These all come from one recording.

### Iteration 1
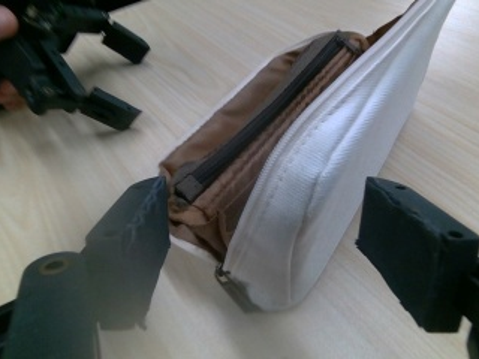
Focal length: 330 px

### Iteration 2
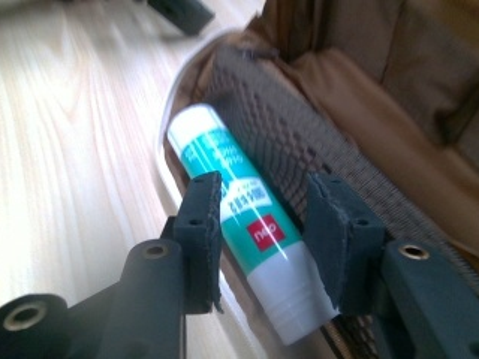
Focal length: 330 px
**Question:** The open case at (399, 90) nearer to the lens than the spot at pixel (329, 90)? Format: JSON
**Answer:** {"estimate": true}

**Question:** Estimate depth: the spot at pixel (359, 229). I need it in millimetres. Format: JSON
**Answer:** {"estimate_mm": 73}

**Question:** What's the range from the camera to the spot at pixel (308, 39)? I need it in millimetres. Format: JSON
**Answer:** {"estimate_mm": 186}

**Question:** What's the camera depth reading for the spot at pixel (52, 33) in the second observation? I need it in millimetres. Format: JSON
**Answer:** {"estimate_mm": 243}

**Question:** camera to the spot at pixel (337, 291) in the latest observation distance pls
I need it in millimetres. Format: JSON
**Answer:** {"estimate_mm": 81}

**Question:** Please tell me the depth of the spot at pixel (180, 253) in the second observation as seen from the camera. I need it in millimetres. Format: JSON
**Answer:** {"estimate_mm": 69}

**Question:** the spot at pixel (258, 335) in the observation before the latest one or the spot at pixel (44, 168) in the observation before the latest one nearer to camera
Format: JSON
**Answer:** {"estimate": "spot at pixel (258, 335) in the observation before the latest one"}

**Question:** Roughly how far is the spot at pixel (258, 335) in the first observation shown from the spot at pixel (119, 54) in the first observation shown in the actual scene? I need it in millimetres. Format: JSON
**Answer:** {"estimate_mm": 300}

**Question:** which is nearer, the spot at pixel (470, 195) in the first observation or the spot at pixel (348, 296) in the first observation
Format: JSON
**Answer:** {"estimate": "spot at pixel (348, 296) in the first observation"}

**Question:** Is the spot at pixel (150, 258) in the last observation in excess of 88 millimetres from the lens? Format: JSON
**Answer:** {"estimate": false}

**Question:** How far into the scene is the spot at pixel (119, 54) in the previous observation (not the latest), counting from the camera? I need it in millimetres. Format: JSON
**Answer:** {"estimate_mm": 334}

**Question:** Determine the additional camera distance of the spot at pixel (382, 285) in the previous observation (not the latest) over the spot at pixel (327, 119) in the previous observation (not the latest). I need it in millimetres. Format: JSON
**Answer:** {"estimate_mm": 52}

